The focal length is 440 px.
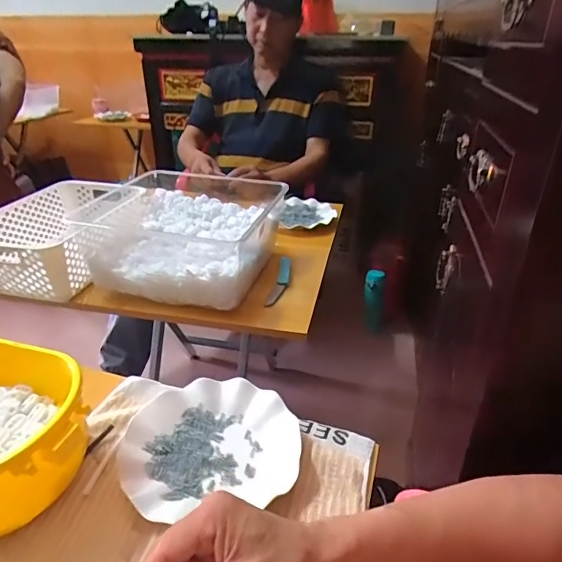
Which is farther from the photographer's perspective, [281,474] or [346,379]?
[346,379]

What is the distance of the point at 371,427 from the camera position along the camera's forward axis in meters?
1.41

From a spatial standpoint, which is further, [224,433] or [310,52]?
[310,52]

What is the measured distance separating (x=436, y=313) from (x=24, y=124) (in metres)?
2.29

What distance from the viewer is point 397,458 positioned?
1.37 meters

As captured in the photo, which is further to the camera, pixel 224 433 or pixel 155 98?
pixel 155 98

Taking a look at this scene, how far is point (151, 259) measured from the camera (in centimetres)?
73.6

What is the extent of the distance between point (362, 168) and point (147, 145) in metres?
1.29

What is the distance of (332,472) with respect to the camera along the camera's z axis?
0.45 meters

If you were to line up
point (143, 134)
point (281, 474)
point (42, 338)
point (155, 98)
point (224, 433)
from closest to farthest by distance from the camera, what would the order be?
point (281, 474), point (224, 433), point (155, 98), point (42, 338), point (143, 134)

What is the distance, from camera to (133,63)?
2.31 m

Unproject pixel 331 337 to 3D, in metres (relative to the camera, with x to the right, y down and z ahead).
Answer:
(0.161, 0.181, 1.412)

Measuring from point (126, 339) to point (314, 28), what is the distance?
4.421 feet

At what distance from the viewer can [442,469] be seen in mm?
1368

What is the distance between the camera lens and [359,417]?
140.8cm

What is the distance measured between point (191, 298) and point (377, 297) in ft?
2.79

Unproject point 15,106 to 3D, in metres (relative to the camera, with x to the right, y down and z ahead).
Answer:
(-0.980, -0.646, 1.623)

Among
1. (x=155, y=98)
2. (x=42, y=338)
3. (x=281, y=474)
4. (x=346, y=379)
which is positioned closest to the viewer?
(x=281, y=474)

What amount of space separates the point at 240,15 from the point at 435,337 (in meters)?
1.27

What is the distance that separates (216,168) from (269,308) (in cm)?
56.4

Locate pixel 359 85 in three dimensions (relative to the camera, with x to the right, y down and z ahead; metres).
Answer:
(0.270, -0.670, 1.503)

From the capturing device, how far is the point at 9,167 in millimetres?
1597

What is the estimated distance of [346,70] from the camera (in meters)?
1.50
